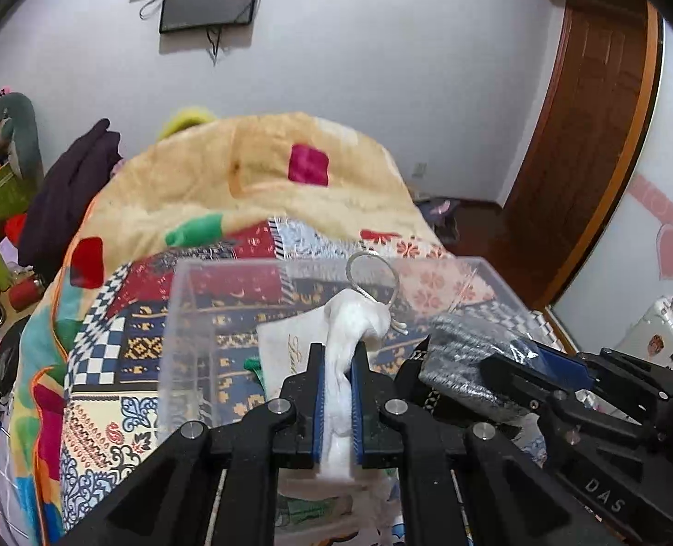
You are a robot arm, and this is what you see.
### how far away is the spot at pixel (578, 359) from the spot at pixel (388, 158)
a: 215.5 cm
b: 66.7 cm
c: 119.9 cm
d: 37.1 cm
b

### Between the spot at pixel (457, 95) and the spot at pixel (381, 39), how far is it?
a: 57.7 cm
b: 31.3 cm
a

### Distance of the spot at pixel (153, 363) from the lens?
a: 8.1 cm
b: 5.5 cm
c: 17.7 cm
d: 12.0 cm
c

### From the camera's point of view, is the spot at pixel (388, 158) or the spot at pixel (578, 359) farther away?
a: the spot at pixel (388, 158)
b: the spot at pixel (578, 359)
a

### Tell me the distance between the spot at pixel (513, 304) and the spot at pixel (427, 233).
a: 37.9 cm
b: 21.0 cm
a

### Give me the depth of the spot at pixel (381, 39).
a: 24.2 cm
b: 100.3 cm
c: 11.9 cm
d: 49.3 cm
b

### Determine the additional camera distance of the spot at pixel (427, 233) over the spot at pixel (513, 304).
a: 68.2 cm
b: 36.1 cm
b

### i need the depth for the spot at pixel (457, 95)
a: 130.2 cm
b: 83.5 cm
a

